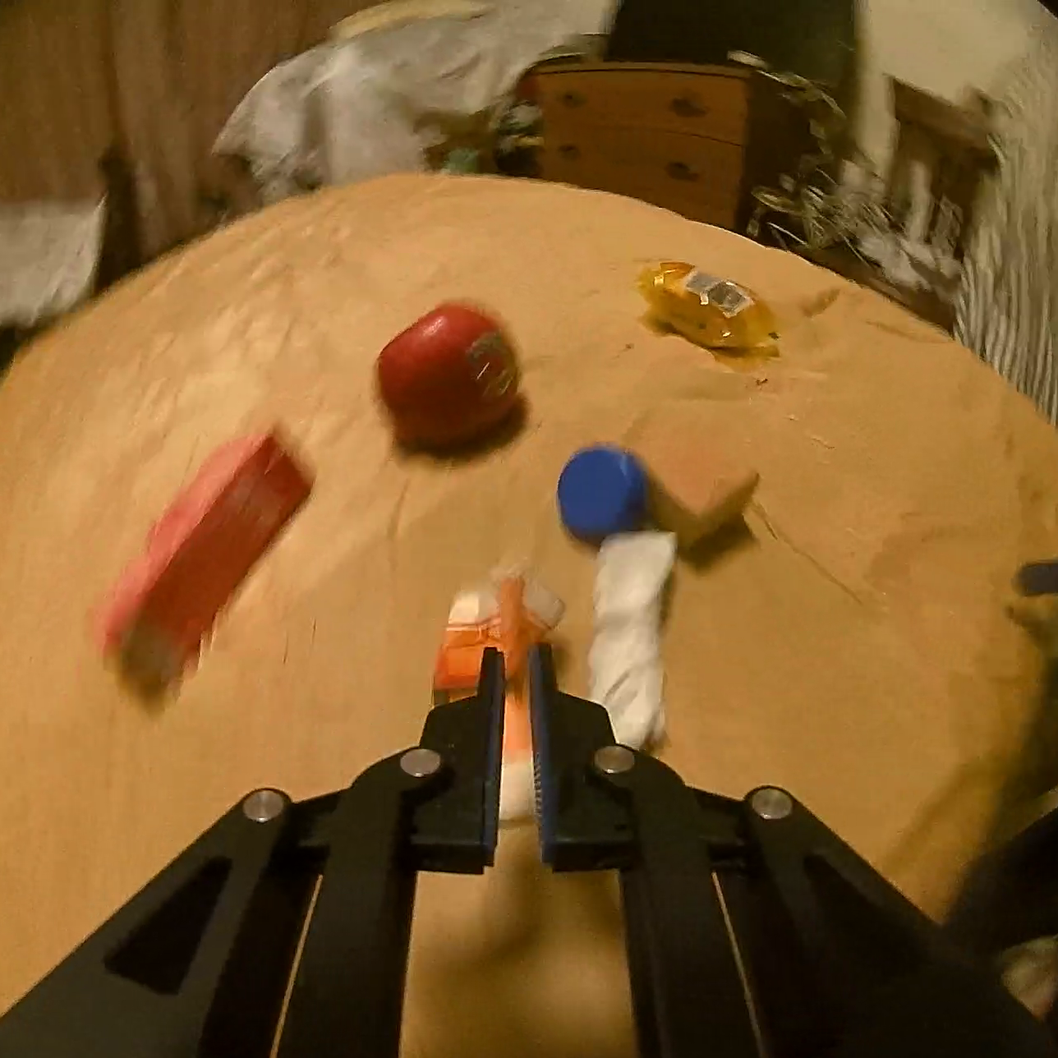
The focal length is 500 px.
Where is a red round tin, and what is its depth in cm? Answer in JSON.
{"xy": [449, 374], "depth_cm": 22.1}
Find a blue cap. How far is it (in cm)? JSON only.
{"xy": [602, 493], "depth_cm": 20.2}
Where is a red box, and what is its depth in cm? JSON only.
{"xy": [203, 551], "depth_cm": 18.4}
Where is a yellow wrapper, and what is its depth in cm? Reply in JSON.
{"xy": [708, 309], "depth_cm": 28.8}
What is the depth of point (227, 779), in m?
0.15
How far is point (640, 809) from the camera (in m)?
0.06
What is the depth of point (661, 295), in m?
0.31
